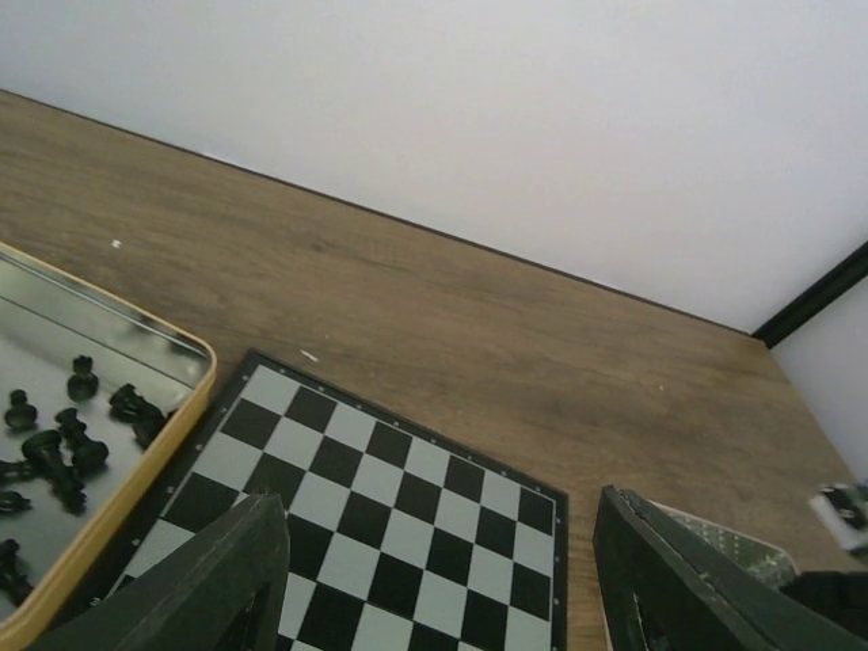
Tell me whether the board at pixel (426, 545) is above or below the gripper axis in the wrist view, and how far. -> To line the gripper up with the board at pixel (426, 545) in its own frame, it must move 8.1 inches down.
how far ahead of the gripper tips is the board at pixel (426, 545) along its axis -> The approach-axis offset between the TCP and the board at pixel (426, 545) is 7.4 inches.
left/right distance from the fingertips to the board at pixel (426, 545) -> The TCP must translate sideways to align with the board at pixel (426, 545), by 0.4 inches left.
